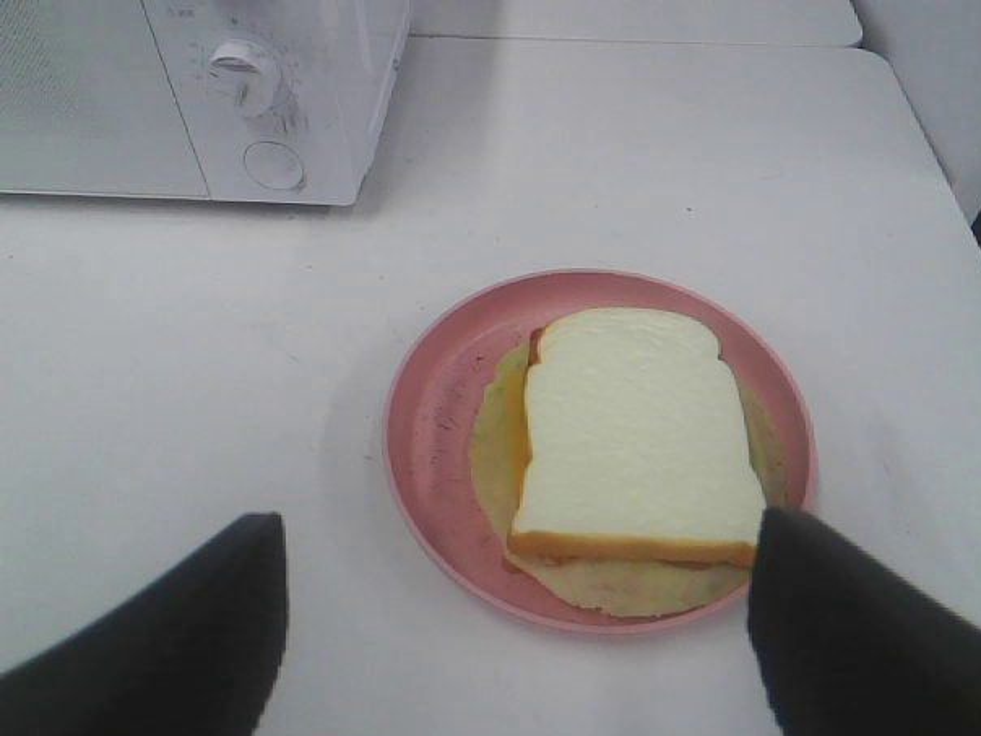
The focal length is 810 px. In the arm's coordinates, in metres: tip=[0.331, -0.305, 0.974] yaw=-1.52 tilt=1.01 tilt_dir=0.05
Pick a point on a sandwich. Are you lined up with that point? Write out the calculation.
Sandwich: pixel (637, 436)
Going straight down, the gripper lands: below the picture
Offset right in the picture ≈ 0.059 m
Offset up in the picture ≈ 0.142 m
Picture right, in the arm's axes = (cos(yaw), sin(yaw)) = (cos(-1.52), sin(-1.52)) = (0.051, -0.999)
Picture up, in the arm's axes = (-sin(yaw), cos(yaw)) = (0.999, 0.051)
Move = offset right × picture right + offset up × picture up = 0.059 × (0.051, -0.999) + 0.142 × (0.999, 0.051) = (0.145, -0.052) m
New position = tip + move = (0.331, -0.305) + (0.145, -0.052) = (0.476, -0.357) m
Distance to move = √(0.145² + (-0.052)²) = 0.154 m
Lined up (within 0.02 m)? 0.154 ≥ 0.02, so no
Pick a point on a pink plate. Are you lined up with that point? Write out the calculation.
Pink plate: pixel (426, 441)
Going straight down, the gripper lands: below the picture
Offset right in the picture ≈ -0.040 m
Offset up in the picture ≈ 0.168 m
Picture right, in the arm's axes = (cos(yaw), sin(yaw)) = (cos(-1.52), sin(-1.52)) = (0.051, -0.999)
Picture up, in the arm's axes = (-sin(yaw), cos(yaw)) = (0.999, 0.051)
Move = offset right × picture right + offset up × picture up = -0.040 × (0.051, -0.999) + 0.168 × (0.999, 0.051) = (0.166, 0.049) m
New position = tip + move = (0.331, -0.305) + (0.166, 0.049) = (0.497, -0.256) m
Distance to move = √(0.166² + 0.049²) = 0.173 m
Lined up (within 0.02 m)? 0.173 ≥ 0.02, so no
